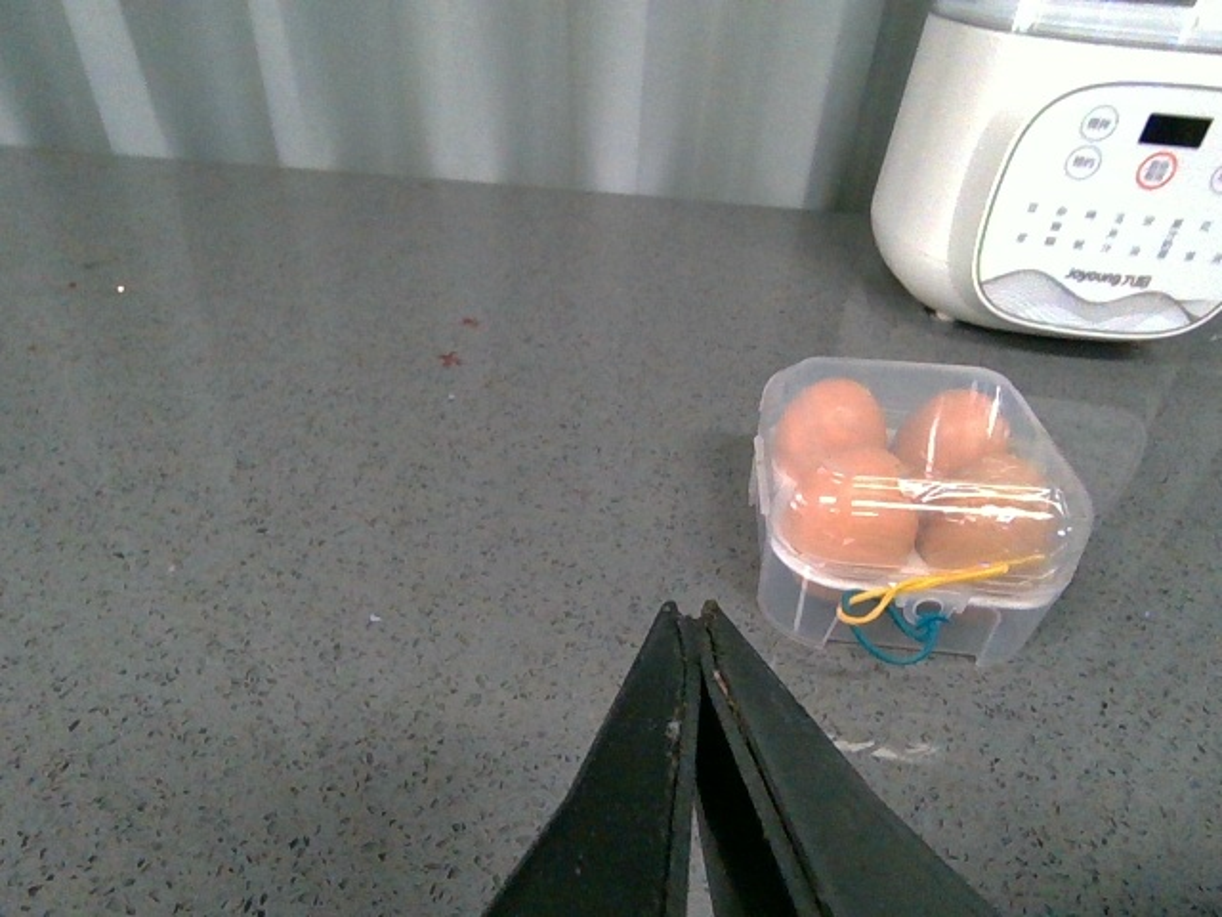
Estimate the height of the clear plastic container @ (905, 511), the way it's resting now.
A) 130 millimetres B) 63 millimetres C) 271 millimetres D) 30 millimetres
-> B)
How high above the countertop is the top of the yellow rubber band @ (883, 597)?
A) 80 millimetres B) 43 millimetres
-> B)
